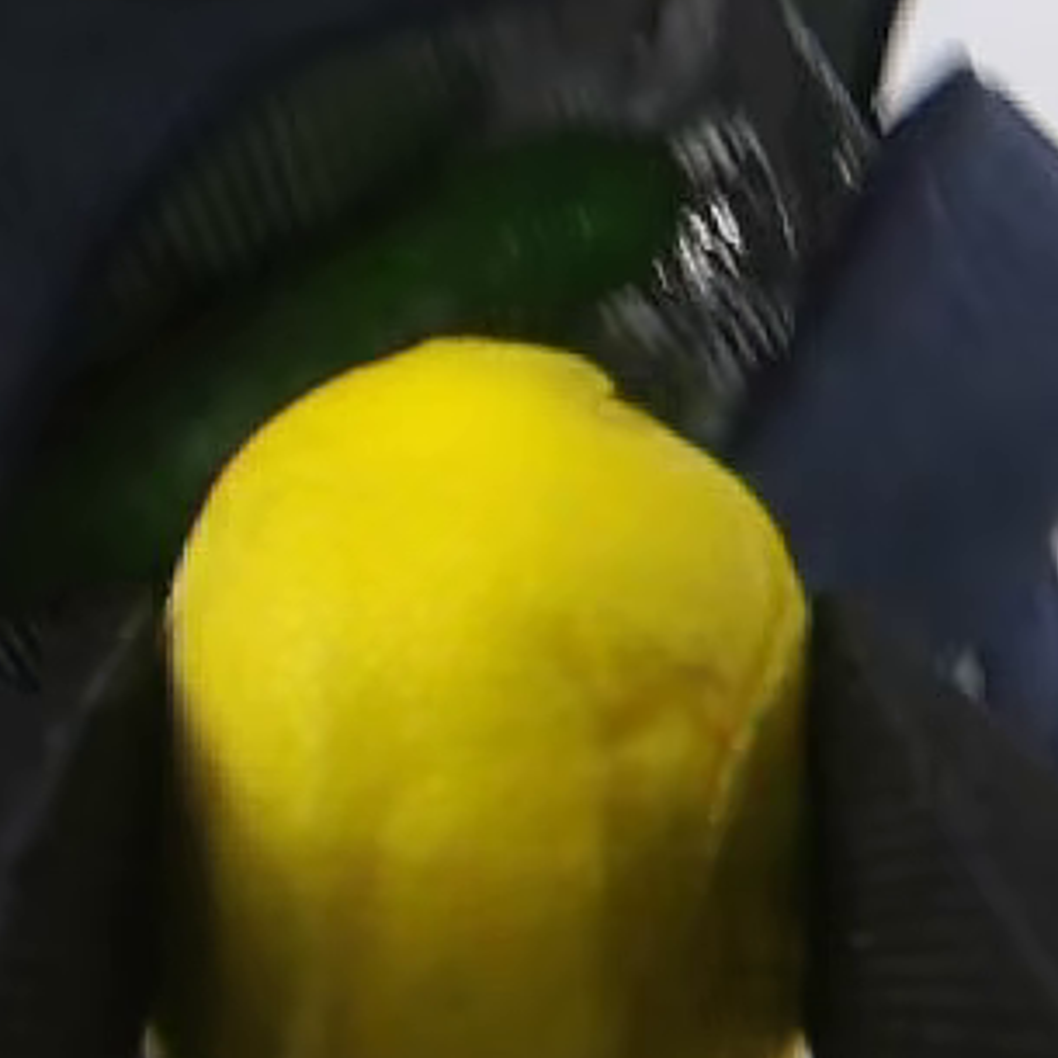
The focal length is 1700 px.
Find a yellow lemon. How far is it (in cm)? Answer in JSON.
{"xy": [490, 633], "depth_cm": 9.8}
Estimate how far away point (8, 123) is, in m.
0.240
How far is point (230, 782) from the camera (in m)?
0.099
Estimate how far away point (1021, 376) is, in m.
0.250
